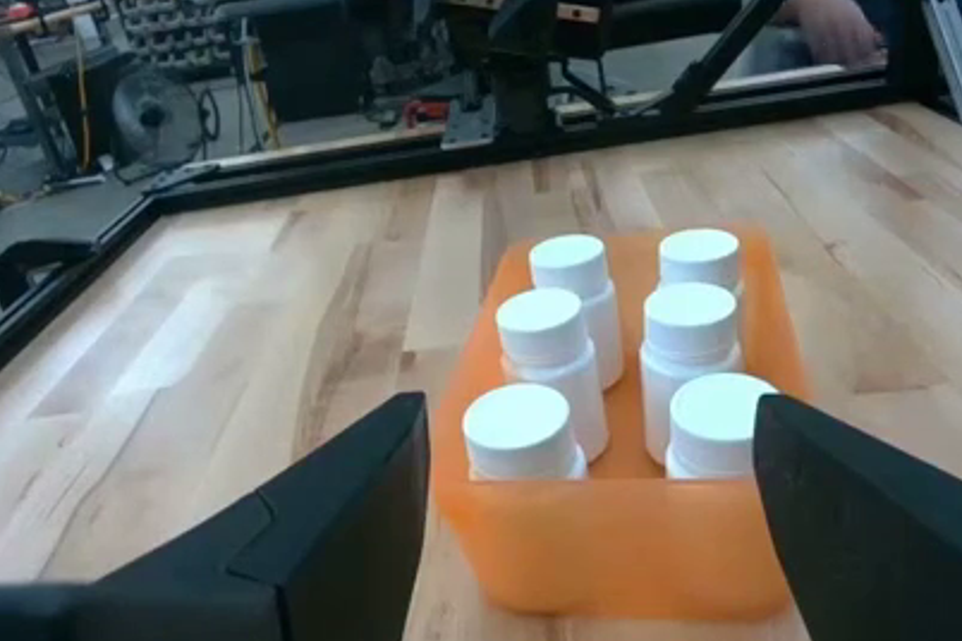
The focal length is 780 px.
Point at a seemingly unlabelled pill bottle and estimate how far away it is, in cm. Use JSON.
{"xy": [690, 348], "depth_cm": 29.2}
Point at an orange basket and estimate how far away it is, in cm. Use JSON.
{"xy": [630, 544], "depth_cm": 25.7}
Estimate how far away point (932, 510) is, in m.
0.070
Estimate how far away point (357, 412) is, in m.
0.392
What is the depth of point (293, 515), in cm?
7.0
